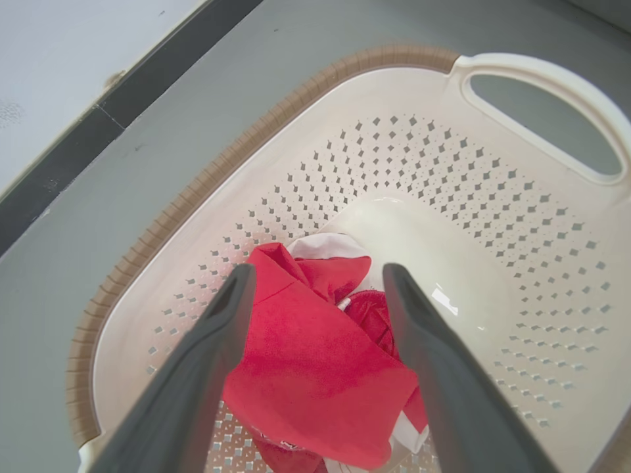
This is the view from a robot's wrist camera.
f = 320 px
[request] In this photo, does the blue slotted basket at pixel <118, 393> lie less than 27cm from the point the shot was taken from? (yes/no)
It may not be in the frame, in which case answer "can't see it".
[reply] can't see it
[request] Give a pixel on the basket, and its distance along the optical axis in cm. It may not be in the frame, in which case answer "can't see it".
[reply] <327, 79>, 17.4cm
